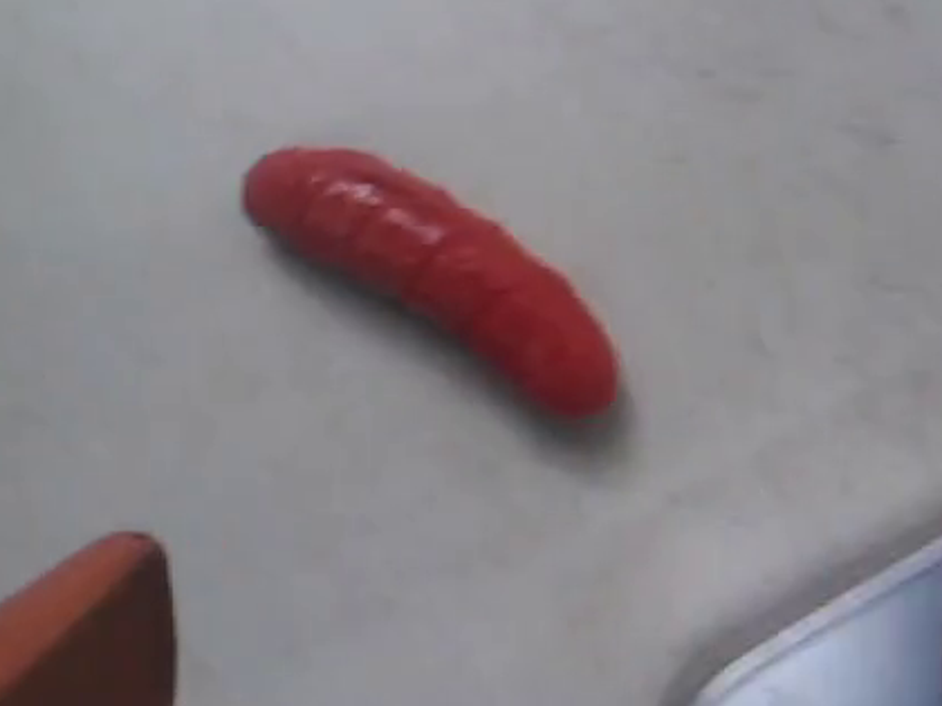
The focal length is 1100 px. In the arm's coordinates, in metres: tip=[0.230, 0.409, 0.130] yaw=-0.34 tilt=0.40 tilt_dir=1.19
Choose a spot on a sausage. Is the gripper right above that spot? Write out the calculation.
Sausage: at (436, 276)
Going straight down, the gripper lands at: (551, 486)
Offset right in the picture ~ -0.026 m
Offset up in the picture ~ 0.047 m
Picture right, in the arm's axes = (cos(yaw), sin(yaw)) = (cos(-0.34), sin(-0.34)) = (0.943, -0.333)
Picture up, in the arm's axes = (-sin(yaw), cos(yaw)) = (0.333, 0.943)
Move = offset right * picture right + offset up * picture up = -0.026 * (0.943, -0.333) + 0.047 * (0.333, 0.943) = (-0.009, 0.053) m
Target = tip + move = (0.230, 0.409) + (-0.009, 0.053) = (0.221, 0.462) m
Distance to move = sqrt((-0.009)**2 + 0.053**2) = 0.054 m
Lined up (within 0.02 m)? 0.054 >= 0.02, so no
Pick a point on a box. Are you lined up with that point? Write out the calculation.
Box: at (828, 635)
Going straight down, the gripper lands at: (551, 486)
Offset right in the picture ~ 0.065 m
Offset up in the picture ~ -0.032 m
Picture right, in the arm's axes = (cos(yaw), sin(yaw)) = (cos(-0.34), sin(-0.34)) = (0.943, -0.333)
Picture up, in the arm's axes = (-sin(yaw), cos(yaw)) = (0.333, 0.943)
Move = offset right * picture right + offset up * picture up = 0.065 * (0.943, -0.333) + (-0.032) * (0.333, 0.943) = (0.051, -0.052) m
Target = tip + move = (0.230, 0.409) + (0.051, -0.052) = (0.281, 0.357) m
Distance to move = sqrt(0.051**2 + (-0.052)**2) = 0.073 m
Lined up (within 0.02 m)? 0.073 >= 0.02, so no
